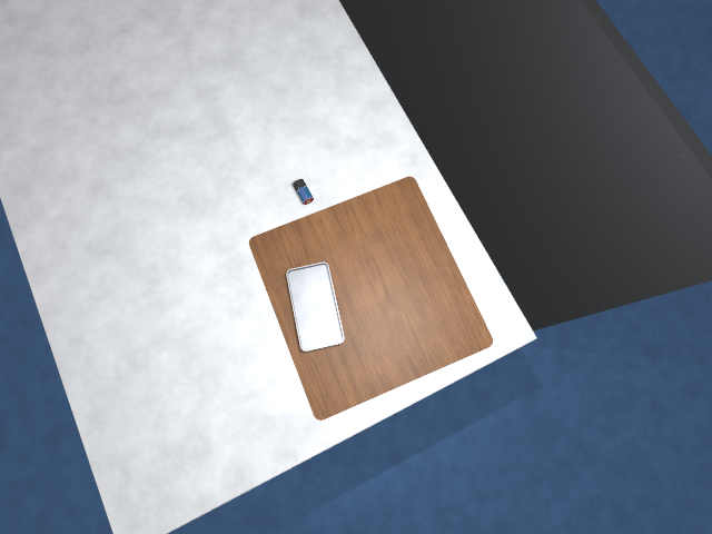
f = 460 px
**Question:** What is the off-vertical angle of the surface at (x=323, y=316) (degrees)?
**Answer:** 90°.

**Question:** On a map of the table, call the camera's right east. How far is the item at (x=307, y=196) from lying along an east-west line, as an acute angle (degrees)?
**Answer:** 61°.

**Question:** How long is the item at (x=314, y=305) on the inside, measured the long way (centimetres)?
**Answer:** 16.6 cm.

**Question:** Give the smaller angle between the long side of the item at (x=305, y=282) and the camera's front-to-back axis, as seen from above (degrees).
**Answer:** 15°.

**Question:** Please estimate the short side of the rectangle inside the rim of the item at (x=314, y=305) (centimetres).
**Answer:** 8.4 cm.

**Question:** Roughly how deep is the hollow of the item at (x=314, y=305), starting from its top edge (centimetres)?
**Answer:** 1.4 cm.

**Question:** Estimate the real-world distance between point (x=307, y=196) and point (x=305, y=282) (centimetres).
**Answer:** 18.2 cm.

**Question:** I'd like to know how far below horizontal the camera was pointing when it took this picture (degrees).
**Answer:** 76°.

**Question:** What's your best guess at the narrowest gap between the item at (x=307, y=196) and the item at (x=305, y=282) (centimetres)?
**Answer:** 13.5 cm.

